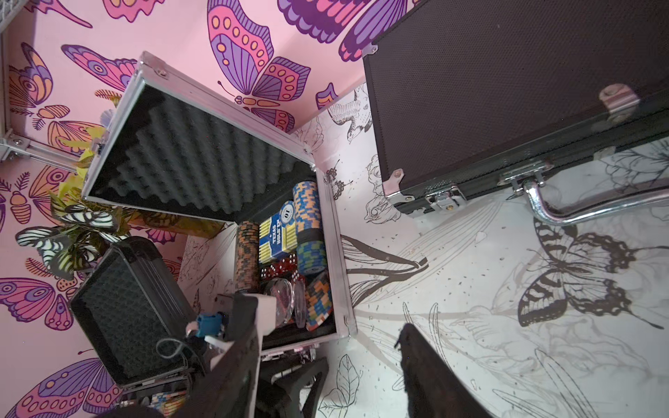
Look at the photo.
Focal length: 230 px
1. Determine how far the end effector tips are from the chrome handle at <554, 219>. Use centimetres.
18.8cm
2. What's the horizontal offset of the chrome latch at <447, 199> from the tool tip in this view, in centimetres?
right by 9.9cm
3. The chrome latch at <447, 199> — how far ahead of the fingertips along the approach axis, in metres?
0.118m
